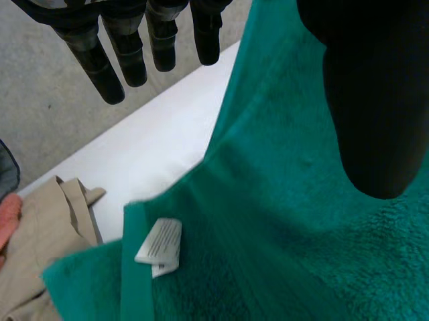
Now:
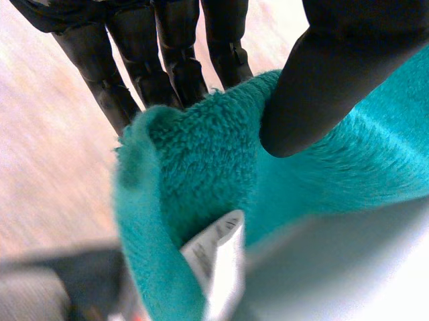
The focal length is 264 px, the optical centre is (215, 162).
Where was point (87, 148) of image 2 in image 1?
out of view
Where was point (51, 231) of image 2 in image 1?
out of view
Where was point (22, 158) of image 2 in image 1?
out of view
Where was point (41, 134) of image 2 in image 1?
out of view
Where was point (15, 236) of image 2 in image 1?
out of view
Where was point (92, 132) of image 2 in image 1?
out of view
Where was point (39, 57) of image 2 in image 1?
out of view
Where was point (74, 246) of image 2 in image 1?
out of view
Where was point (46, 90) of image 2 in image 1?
out of view
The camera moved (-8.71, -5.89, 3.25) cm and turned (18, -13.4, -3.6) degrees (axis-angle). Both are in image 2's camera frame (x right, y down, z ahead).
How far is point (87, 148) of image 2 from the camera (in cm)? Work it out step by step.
Match in image 1: out of view, so can't triangulate
Estimated depth ≈ 47.7 cm
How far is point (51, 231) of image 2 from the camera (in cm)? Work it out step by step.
Match in image 1: out of view, so can't triangulate
Estimated depth ≈ 48.0 cm
